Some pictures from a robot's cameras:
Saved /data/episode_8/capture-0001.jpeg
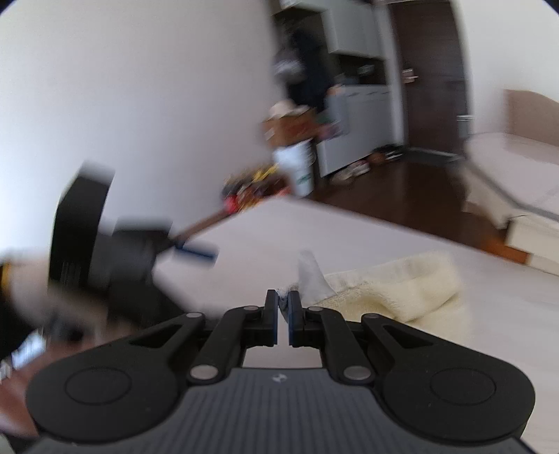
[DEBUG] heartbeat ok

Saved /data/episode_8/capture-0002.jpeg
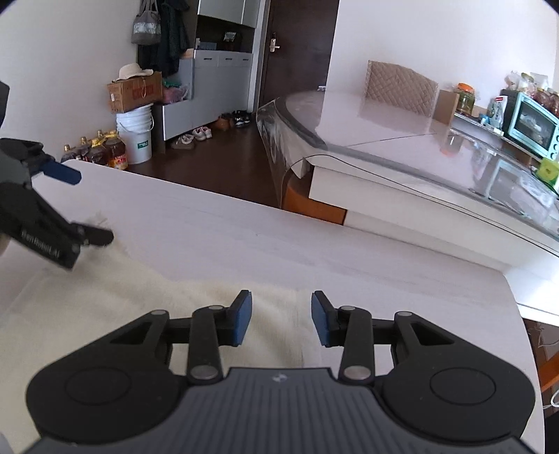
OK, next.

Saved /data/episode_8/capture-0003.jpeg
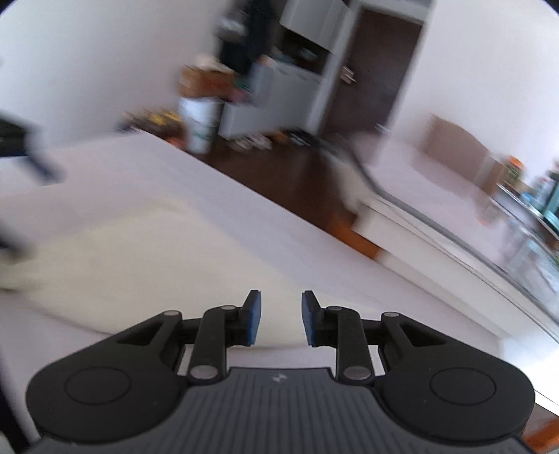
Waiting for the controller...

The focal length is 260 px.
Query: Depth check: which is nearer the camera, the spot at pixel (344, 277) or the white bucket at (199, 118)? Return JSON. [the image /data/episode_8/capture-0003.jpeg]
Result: {"answer": "spot at pixel (344, 277)"}
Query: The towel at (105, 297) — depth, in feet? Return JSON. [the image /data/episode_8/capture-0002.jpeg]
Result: {"answer_ft": 0.6}
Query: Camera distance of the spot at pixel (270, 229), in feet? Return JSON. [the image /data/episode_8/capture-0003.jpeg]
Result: {"answer_ft": 1.1}
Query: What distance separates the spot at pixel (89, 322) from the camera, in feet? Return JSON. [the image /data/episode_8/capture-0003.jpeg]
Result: {"answer_ft": 0.5}
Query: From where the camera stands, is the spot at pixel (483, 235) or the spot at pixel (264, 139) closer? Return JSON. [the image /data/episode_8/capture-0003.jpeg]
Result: {"answer": "spot at pixel (483, 235)"}
